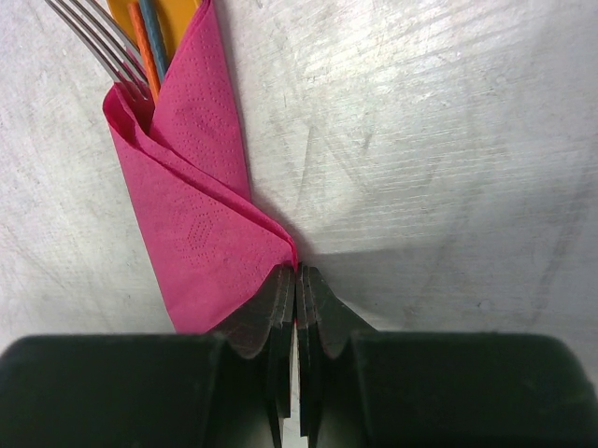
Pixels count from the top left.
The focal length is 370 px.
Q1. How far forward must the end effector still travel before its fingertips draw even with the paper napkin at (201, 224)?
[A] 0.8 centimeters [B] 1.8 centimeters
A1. [B]

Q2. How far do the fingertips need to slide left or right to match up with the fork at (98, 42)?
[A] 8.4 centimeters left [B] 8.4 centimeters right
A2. [A]

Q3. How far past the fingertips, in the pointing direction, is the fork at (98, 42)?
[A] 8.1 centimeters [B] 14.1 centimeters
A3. [A]

